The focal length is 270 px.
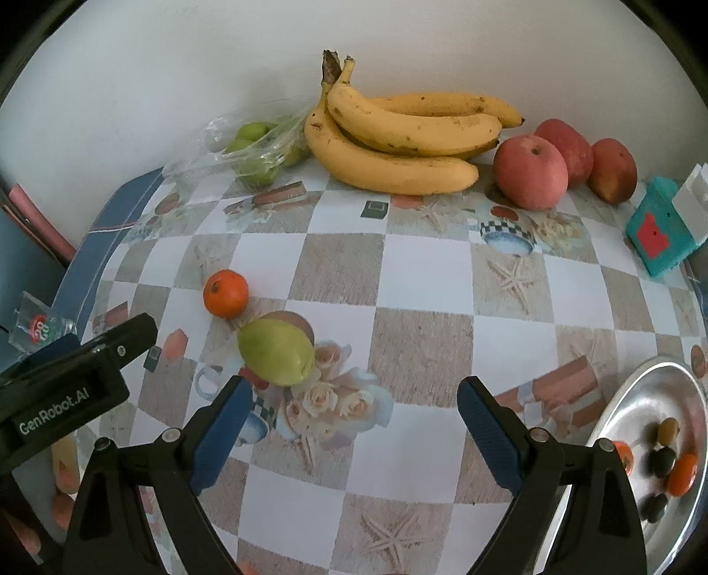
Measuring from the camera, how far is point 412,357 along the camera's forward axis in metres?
0.168

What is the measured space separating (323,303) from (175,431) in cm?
13.9

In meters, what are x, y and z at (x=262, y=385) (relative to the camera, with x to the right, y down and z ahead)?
(-0.063, 0.056, 0.177)

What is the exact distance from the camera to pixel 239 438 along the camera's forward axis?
16.1 centimetres

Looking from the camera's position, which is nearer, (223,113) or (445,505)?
(445,505)

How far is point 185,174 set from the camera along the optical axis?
0.255 metres

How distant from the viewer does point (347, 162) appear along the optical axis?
0.722 feet

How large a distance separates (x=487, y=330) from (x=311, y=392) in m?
0.124

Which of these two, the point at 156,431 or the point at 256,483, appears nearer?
the point at 256,483

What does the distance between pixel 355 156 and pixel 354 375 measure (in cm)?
18.4

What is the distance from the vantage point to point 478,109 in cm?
19.1

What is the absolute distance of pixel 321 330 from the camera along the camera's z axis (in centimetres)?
18.7

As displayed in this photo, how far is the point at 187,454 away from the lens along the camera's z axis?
0.060m

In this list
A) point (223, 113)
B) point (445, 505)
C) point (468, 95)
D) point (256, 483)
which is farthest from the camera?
point (223, 113)

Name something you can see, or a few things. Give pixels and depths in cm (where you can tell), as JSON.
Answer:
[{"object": "metal plate", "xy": [655, 381]}, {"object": "green pear", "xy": [277, 352], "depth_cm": 15.0}, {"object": "orange tangerine", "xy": [226, 293], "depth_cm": 18.3}, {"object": "teal box", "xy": [659, 230]}]

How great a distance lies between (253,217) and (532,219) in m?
0.267

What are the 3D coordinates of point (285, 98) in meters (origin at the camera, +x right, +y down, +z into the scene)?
(-0.090, -0.278, 0.282)

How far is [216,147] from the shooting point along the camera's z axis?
12.27 inches
